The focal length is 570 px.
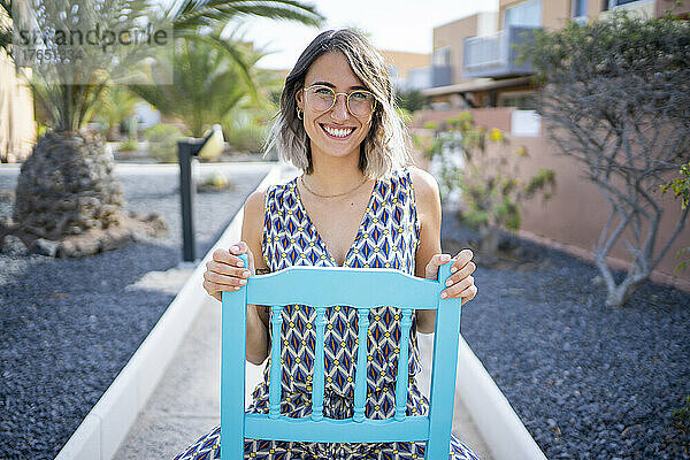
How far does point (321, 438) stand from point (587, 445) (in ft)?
5.27

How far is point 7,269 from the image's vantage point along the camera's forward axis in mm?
3328

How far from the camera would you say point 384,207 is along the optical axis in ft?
5.76

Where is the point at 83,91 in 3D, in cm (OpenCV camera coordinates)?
(-249, -132, 547)

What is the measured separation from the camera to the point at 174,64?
12570 millimetres

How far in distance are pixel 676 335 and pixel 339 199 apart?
282 centimetres

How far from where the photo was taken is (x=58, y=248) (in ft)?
15.3

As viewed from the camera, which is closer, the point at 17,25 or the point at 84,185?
the point at 17,25

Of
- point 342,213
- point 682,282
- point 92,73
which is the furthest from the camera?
point 92,73

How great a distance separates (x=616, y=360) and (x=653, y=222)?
1.35m

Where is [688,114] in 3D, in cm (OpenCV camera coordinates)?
(214, -72, 358)

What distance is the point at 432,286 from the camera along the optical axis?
1.30 metres

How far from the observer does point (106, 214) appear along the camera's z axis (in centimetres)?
578

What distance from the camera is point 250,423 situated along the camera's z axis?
135 cm

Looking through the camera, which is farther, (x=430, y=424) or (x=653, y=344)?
(x=653, y=344)

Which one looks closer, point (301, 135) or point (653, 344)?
point (301, 135)

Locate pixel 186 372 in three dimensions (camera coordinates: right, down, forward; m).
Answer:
(-0.91, 0.82, 3.31)

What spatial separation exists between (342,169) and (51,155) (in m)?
4.37

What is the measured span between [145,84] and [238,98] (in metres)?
2.48

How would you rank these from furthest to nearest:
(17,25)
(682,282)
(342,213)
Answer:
1. (682,282)
2. (17,25)
3. (342,213)

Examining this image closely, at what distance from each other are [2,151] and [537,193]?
18.0ft

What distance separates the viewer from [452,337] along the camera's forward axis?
131 centimetres

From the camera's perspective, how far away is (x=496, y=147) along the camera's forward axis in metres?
7.80
